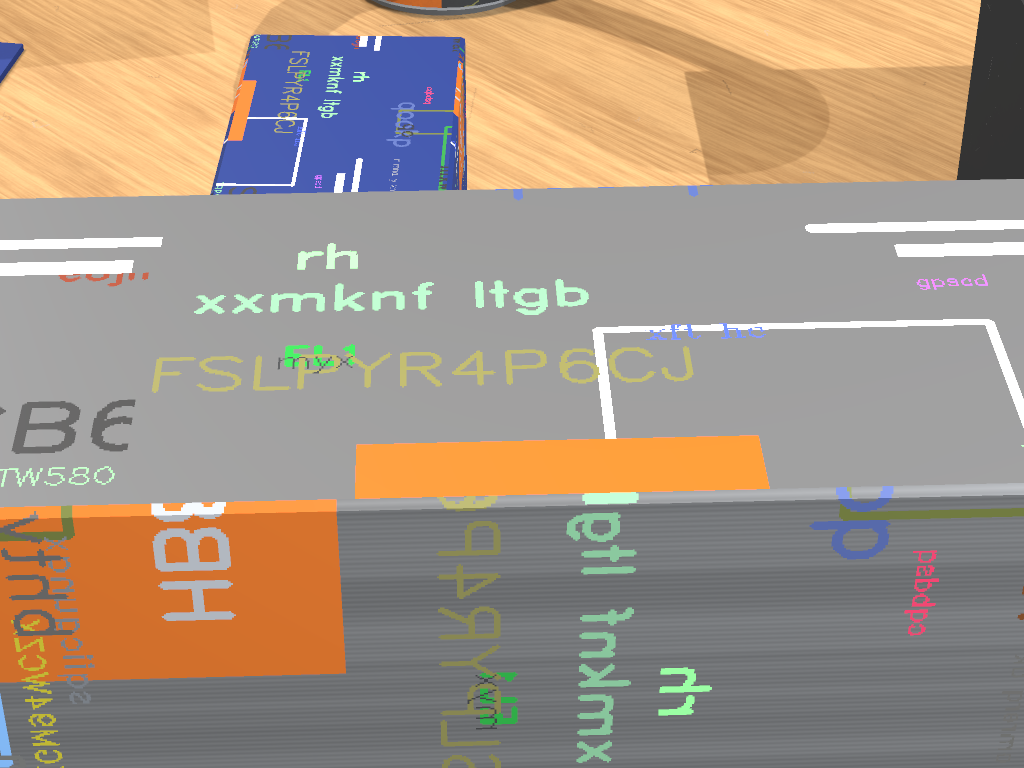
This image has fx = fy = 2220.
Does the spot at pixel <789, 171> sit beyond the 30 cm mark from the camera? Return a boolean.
true
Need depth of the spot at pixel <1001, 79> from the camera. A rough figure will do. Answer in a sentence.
I'd estimate 58 cm.
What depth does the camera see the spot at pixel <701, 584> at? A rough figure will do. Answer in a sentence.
I'd estimate 22 cm.
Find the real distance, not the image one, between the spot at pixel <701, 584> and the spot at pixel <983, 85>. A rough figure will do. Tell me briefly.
Best guess: 41 cm.
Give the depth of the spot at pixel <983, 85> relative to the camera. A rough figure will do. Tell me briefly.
About 60 cm from the camera.
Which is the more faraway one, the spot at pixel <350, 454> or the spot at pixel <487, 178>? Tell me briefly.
Looks like the spot at pixel <487, 178>.
